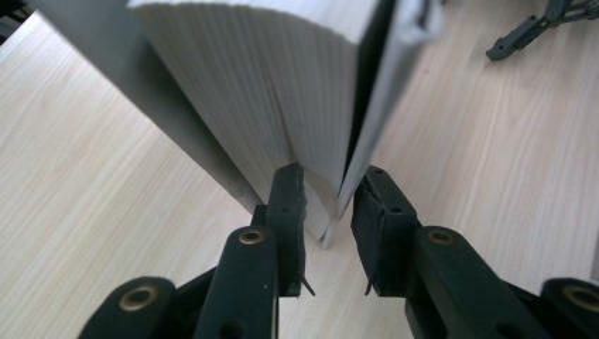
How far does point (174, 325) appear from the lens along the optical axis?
5.7 centimetres

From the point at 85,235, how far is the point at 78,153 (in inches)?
3.17

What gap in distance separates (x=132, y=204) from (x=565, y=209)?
0.337 metres

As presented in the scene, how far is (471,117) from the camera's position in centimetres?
25.4

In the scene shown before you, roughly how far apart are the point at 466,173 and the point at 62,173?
1.138ft

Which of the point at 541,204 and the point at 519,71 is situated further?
the point at 519,71

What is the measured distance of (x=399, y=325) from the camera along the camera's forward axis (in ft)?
0.682

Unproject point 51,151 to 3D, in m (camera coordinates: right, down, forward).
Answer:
(-0.233, -0.017, 0.285)

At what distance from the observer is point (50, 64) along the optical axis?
0.328 m

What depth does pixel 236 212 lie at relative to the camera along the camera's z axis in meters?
0.248

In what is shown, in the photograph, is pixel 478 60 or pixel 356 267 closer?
pixel 356 267

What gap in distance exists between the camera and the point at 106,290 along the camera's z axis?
0.235m

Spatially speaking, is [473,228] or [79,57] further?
[79,57]

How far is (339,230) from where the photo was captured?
0.235 meters

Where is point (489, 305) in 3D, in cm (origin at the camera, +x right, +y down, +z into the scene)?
(3.2, 2.3, 5.1)

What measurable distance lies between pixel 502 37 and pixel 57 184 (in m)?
0.423

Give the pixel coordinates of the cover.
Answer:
[382,106]

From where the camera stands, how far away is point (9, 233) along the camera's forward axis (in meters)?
0.259
